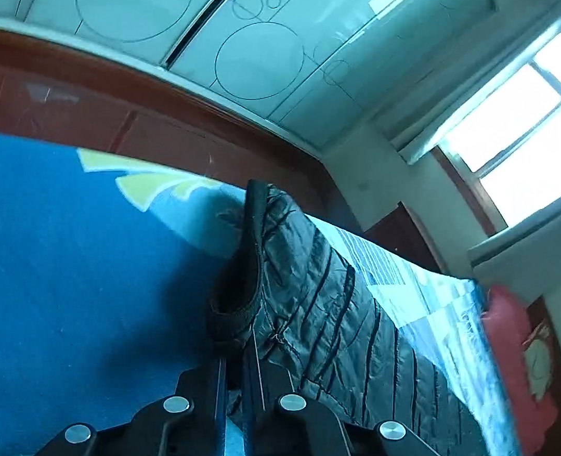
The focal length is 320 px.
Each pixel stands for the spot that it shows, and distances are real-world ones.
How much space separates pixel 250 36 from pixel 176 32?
361 mm

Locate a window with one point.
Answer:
(543, 121)

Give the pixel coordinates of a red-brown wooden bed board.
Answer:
(558,399)

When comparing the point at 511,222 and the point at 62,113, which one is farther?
the point at 511,222

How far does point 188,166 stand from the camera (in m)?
1.358

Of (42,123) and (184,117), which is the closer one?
(42,123)

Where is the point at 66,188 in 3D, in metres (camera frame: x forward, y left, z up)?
(0.124, 0.098, 0.021)

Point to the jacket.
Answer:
[309,277]

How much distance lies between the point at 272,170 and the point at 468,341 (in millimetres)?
1521

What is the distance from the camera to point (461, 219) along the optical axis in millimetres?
1640

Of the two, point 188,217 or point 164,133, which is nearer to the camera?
point 188,217

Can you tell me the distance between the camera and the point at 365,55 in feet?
5.559

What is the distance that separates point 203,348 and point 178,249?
5.2 centimetres

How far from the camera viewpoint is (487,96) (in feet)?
5.146

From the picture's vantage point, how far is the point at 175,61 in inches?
53.38

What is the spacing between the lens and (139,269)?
0.426ft

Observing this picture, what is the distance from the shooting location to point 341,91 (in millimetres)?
1895

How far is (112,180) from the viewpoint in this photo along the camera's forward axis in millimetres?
148

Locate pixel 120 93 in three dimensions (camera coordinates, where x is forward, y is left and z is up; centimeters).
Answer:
(128.6, 73.0, 66.4)

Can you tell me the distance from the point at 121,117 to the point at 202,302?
1.363 metres
